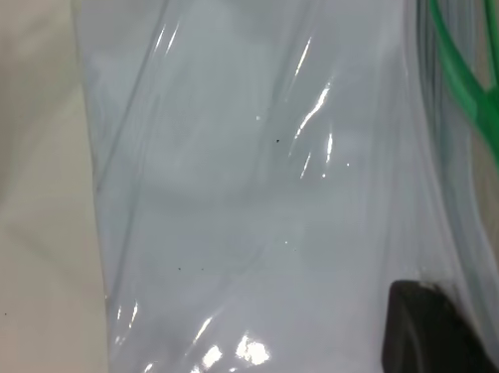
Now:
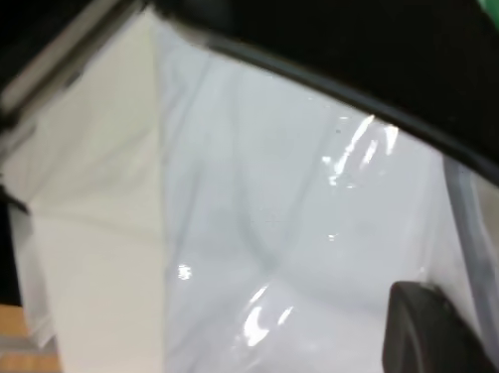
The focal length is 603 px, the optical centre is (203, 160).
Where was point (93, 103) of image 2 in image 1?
[17, 142]
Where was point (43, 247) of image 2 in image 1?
out of view
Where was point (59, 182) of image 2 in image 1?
out of view
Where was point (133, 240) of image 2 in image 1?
[64, 279]
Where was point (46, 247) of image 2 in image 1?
out of view
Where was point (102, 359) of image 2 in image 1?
out of view
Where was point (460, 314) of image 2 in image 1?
on the gripper
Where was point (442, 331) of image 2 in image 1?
on the gripper
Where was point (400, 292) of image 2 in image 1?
on the gripper
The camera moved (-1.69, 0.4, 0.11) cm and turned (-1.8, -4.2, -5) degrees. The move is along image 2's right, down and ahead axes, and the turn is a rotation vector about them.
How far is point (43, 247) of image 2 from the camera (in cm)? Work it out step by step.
In image 1: out of view, so can't triangulate
Estimated depth: about 39.8 cm
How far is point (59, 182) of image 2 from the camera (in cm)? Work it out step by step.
In image 1: out of view, so can't triangulate
Estimated depth: about 40.5 cm
